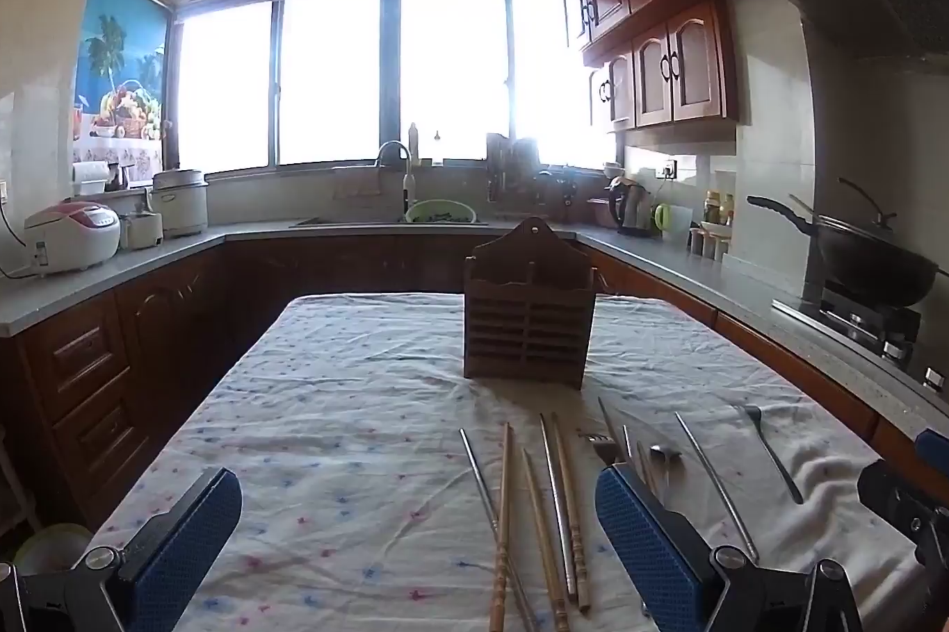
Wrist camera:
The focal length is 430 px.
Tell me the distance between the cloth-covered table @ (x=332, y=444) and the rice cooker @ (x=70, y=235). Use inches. ~46.2 in
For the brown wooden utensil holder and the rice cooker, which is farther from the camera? The rice cooker
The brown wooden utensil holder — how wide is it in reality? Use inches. ~5.7 in
